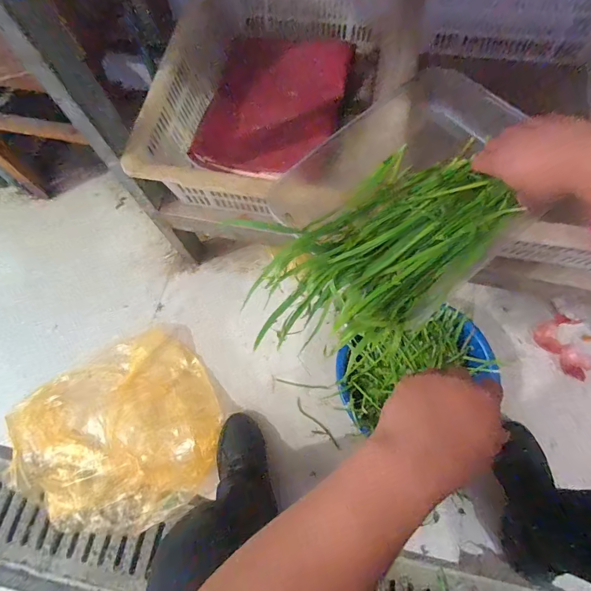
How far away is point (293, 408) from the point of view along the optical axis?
81.4cm

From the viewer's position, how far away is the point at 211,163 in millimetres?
678

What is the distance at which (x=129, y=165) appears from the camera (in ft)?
1.75

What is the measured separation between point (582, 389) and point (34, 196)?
151.2 cm

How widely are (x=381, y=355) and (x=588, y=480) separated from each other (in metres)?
0.51

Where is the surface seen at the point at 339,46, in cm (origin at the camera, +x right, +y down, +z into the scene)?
(9.8, -55.1, 76.8)

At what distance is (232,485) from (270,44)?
3.020 feet

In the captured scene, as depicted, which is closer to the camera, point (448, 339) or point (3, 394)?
point (448, 339)

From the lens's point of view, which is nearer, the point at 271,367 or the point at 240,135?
the point at 240,135

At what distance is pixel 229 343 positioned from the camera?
0.85 meters

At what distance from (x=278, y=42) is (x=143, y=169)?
47.2 centimetres

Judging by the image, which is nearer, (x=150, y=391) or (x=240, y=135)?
(x=240, y=135)

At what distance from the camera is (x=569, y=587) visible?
0.66 meters

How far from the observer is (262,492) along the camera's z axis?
0.69 meters

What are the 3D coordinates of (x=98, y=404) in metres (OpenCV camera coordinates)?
(-0.455, 0.251, 0.800)

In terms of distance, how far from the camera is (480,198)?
17.50 inches

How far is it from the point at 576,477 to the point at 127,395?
994 mm

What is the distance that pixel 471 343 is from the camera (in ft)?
2.52

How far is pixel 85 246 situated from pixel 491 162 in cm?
102.7

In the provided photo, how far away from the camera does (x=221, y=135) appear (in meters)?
0.70

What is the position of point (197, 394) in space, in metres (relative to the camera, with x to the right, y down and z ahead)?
(-0.231, 0.234, 0.819)
